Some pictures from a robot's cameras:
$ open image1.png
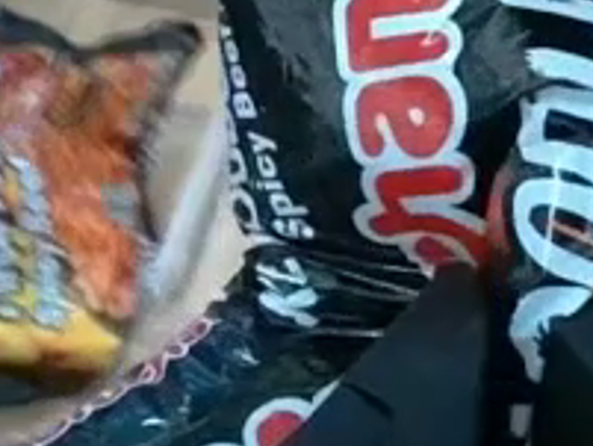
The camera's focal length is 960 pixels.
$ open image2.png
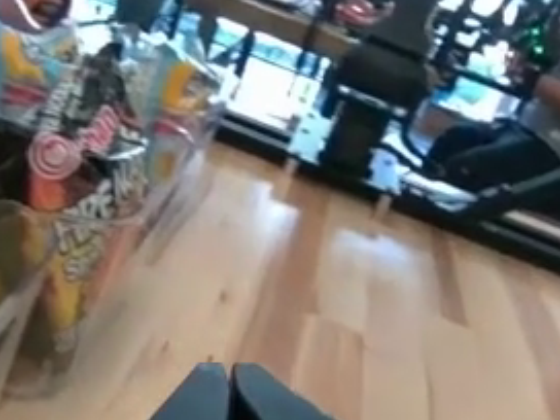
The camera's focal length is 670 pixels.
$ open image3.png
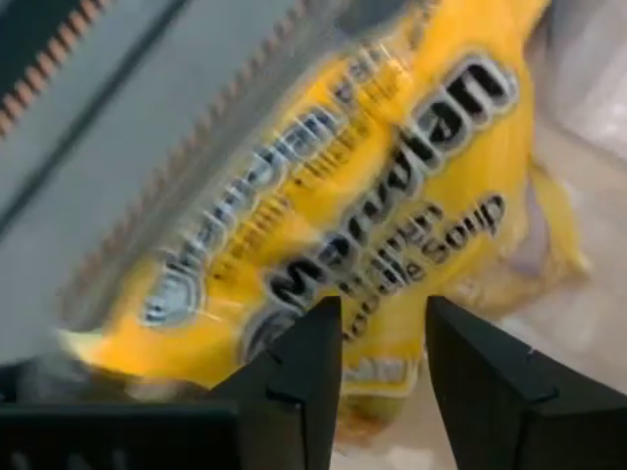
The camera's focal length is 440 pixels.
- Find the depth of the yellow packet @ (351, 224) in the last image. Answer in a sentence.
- The yellow packet @ (351, 224) in the last image sits about 0.108 m away.
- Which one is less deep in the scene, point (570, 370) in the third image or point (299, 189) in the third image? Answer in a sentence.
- Point (570, 370) in the third image is the nearer one.
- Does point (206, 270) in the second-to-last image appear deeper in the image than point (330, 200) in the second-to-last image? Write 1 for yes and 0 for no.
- 0
